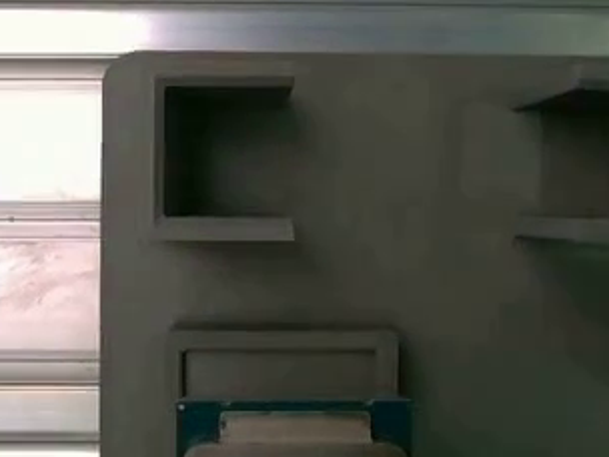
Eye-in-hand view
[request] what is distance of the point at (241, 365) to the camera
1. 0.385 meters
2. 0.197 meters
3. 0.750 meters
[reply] 2.
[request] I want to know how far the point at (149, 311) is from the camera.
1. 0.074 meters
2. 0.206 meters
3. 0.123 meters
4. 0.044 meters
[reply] 2.
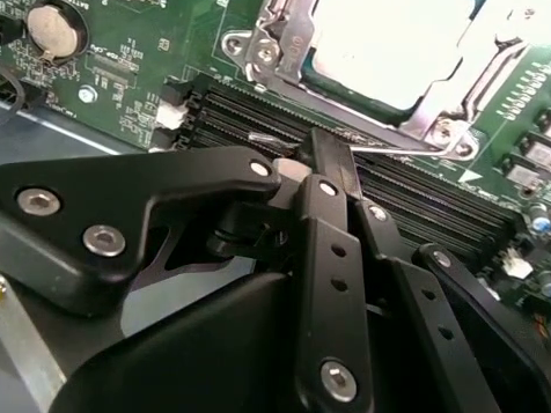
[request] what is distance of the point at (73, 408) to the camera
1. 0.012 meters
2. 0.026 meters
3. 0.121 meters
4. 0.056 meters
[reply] 4.
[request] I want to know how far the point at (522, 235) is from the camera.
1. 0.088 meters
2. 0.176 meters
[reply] 2.
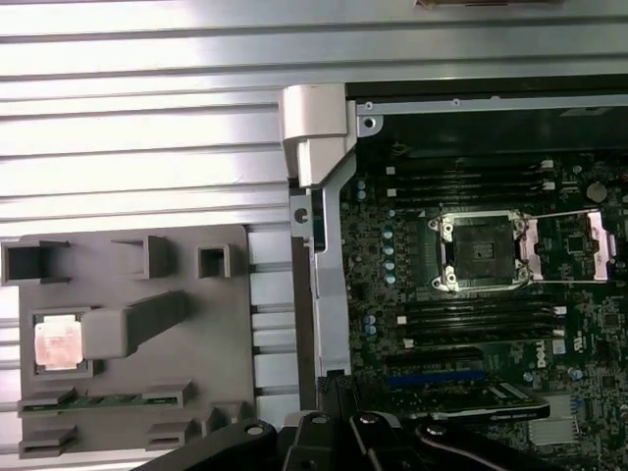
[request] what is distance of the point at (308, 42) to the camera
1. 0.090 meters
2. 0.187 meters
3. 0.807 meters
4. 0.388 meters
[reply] 4.
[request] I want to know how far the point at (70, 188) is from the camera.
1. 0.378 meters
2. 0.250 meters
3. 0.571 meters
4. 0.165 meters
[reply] 1.
